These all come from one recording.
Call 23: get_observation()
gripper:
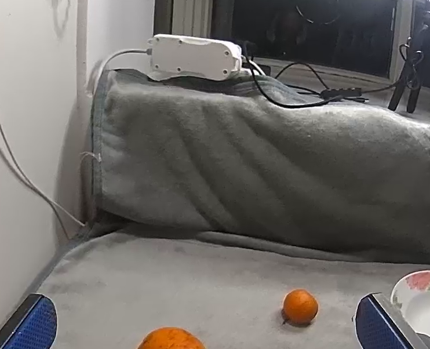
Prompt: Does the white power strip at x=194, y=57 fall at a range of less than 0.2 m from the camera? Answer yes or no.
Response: No

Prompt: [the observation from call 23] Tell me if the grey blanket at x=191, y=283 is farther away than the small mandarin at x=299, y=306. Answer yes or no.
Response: Yes

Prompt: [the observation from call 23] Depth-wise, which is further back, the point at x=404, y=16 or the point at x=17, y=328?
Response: The point at x=404, y=16

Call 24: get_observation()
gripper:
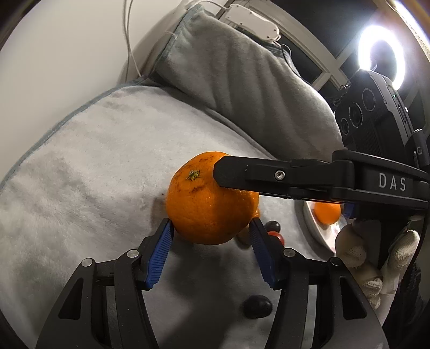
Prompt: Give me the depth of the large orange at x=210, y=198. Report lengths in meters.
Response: Approximately 0.101 m

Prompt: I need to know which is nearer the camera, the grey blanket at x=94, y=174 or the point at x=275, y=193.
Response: The point at x=275, y=193

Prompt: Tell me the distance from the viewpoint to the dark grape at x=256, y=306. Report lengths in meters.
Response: Approximately 0.111 m

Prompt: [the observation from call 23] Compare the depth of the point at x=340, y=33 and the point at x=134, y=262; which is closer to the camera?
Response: The point at x=134, y=262

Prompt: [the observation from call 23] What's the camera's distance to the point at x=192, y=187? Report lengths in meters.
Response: Approximately 0.467 m

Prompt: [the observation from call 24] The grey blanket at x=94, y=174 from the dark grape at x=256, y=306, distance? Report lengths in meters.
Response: Approximately 0.190 m

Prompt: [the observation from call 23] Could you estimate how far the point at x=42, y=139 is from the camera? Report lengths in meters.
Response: Approximately 0.376 m

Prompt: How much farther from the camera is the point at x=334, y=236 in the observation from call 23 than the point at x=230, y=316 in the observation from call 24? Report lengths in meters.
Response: 0.349 m

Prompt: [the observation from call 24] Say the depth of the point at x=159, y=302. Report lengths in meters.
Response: Approximately 0.091 m

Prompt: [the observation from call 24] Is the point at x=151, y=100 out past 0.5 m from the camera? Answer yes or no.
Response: No

